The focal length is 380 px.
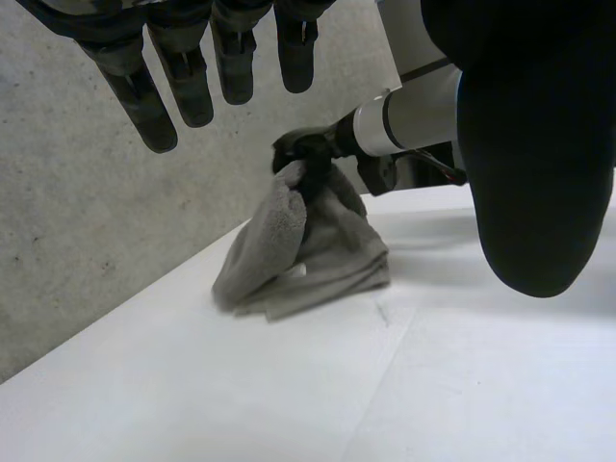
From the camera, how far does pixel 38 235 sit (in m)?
0.591

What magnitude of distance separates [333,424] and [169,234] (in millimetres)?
593

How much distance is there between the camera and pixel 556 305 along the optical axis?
0.351m

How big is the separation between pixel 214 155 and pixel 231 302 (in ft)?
1.557

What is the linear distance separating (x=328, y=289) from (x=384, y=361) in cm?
14.3

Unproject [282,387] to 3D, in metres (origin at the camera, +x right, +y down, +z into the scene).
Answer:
(-0.025, 0.145, 0.356)

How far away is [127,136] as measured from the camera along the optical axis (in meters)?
0.715

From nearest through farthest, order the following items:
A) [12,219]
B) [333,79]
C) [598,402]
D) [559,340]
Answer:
[598,402]
[559,340]
[12,219]
[333,79]

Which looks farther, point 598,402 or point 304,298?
point 304,298

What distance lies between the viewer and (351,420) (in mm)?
299

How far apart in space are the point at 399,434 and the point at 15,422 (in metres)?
0.448

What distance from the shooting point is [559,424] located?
0.247 metres

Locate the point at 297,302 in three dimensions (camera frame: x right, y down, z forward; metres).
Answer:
(-0.014, 0.087, 0.478)

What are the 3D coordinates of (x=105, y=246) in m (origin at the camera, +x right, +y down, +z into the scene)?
(-0.365, 0.023, 0.674)

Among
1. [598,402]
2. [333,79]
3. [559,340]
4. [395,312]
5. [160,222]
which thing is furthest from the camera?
[333,79]

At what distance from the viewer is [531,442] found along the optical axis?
24.2cm

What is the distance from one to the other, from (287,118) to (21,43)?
659mm

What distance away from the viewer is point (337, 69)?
4.477 feet

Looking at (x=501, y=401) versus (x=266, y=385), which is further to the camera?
(x=266, y=385)

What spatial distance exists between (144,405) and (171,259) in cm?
42.8

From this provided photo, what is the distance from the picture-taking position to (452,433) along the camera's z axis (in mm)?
264

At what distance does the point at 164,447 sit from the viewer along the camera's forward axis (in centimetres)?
33.1

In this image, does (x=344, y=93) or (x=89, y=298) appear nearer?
(x=89, y=298)
